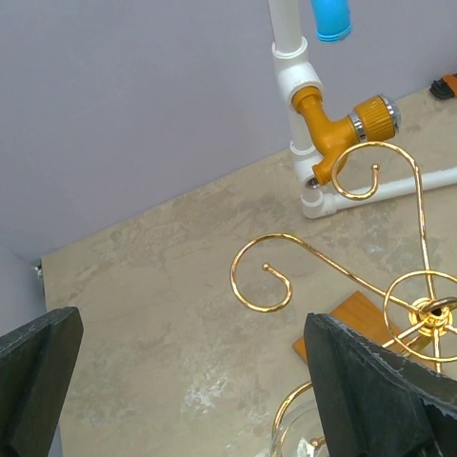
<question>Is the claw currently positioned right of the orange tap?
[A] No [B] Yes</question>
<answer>[A]</answer>
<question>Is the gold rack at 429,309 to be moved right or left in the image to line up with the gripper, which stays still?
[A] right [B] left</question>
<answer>[B]</answer>
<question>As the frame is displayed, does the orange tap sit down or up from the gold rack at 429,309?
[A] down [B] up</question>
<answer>[B]</answer>
